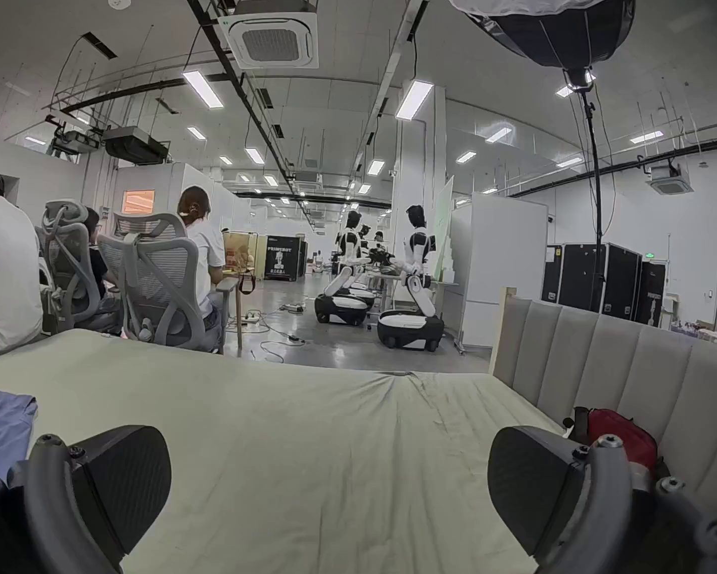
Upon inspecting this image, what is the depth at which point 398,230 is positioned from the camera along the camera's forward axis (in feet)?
18.97

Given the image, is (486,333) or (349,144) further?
(349,144)

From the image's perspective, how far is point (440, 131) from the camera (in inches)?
218.22

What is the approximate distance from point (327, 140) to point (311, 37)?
16.637ft

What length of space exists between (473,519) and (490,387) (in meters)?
0.67

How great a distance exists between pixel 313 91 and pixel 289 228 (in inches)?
140.40

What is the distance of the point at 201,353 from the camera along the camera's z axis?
3.250 feet

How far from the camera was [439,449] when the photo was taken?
59.7cm

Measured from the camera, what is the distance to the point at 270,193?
283.66 inches

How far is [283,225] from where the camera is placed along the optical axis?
729.1 cm

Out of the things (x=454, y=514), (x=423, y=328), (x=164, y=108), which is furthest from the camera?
(x=164, y=108)

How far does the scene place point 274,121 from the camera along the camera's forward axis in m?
6.56

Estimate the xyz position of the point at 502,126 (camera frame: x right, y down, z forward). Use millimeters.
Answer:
(3697, -4004, 5928)

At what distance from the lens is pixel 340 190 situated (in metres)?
7.73

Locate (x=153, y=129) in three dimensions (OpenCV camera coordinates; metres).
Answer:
(-5.021, -4.002, 5.154)

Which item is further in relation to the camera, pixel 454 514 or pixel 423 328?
pixel 423 328

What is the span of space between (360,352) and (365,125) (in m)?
6.07

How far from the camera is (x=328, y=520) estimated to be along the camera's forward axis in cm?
37.0

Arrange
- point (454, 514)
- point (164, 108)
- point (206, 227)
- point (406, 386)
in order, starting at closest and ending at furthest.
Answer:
point (454, 514) < point (406, 386) < point (206, 227) < point (164, 108)

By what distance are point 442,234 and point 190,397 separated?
11.175 ft

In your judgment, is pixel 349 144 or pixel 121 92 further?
pixel 349 144

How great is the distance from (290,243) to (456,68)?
553.9 centimetres

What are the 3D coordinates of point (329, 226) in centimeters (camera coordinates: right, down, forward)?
(-75.2, -160.5, 736.6)
